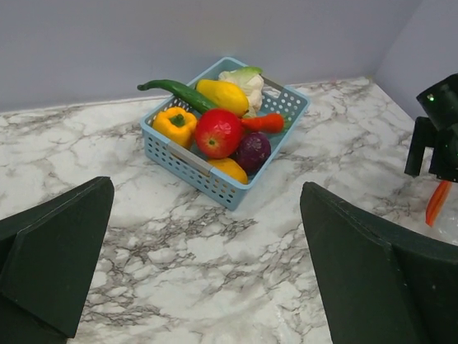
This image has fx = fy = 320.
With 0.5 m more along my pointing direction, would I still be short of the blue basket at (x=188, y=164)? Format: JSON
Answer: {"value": false}
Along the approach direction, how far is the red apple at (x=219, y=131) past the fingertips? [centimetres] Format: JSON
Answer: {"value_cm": 25.8}
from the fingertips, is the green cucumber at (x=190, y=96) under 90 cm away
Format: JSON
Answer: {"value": true}
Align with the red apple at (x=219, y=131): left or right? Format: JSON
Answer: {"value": "right"}
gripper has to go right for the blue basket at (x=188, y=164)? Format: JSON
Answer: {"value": false}
